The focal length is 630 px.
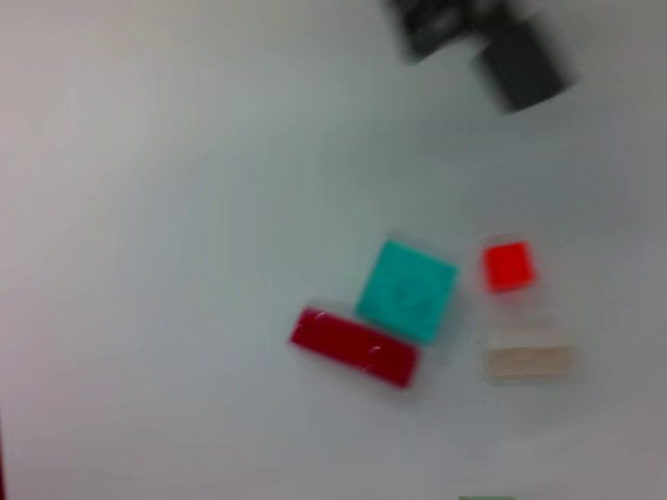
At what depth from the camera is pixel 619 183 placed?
264 mm

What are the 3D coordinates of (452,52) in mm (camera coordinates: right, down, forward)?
(50, -89, 282)

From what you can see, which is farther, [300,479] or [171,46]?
[171,46]

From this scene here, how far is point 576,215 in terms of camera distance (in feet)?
0.858

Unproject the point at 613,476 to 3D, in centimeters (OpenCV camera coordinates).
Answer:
(10.1, 8.3, 23.6)

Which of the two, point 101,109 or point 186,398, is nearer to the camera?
point 186,398

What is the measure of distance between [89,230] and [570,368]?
20.2 cm

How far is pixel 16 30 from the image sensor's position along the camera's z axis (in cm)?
29.1

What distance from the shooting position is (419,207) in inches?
10.41

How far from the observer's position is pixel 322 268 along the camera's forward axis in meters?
0.259

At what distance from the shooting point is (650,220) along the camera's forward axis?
26.0cm

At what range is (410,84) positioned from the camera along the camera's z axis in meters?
0.279

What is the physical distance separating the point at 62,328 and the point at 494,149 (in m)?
0.193

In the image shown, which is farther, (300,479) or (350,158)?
(350,158)

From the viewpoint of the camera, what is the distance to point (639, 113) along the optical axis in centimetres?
27.2

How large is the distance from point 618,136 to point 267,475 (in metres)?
0.199

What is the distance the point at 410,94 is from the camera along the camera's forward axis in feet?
0.911

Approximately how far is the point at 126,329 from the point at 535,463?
166 millimetres

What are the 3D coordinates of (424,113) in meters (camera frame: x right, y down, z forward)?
(0.037, -0.061, 0.275)

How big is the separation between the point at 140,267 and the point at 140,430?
2.55 inches

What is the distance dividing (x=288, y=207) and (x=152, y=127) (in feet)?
0.231
